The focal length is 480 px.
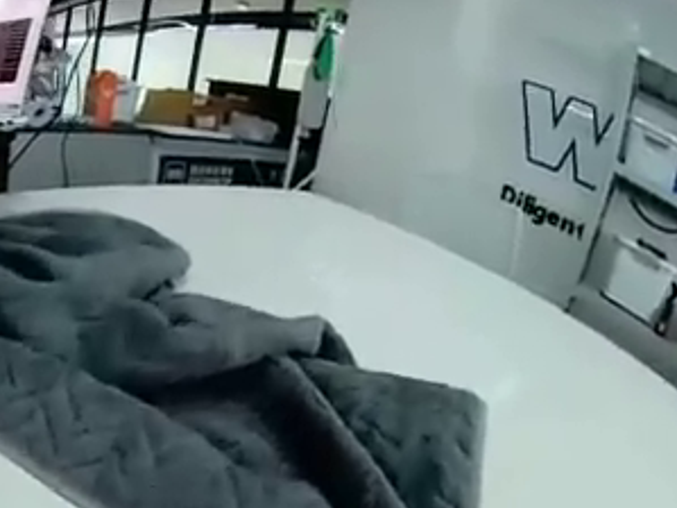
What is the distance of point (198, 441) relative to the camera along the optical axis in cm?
20.6

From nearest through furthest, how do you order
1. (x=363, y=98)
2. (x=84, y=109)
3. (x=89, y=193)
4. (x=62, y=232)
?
(x=62, y=232), (x=89, y=193), (x=84, y=109), (x=363, y=98)

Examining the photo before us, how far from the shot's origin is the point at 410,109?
2915 mm

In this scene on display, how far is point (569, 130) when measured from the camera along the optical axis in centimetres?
256.6

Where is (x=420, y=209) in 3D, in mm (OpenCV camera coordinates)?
(519, -290, 2990)

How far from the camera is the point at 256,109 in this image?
313.4cm

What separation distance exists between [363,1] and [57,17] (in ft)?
14.17

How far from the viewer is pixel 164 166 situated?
2288 millimetres

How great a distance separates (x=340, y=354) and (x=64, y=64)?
4511mm

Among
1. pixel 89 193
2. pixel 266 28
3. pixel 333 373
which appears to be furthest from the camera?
pixel 266 28

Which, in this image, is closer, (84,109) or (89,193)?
(89,193)

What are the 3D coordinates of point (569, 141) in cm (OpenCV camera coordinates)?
(139.9, -73.2, 257.3)

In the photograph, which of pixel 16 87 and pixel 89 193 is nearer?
pixel 16 87

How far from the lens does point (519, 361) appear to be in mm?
563

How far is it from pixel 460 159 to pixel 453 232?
448mm

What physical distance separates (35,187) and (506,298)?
182.4 cm

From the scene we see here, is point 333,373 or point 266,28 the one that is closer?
point 333,373

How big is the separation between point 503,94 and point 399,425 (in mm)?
2865

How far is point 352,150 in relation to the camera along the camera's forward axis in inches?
122.34

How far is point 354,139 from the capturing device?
309.2cm

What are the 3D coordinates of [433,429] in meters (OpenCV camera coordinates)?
(0.058, 0.096, 0.259)

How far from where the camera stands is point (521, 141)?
8.920 feet

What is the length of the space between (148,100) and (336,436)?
3.12 metres
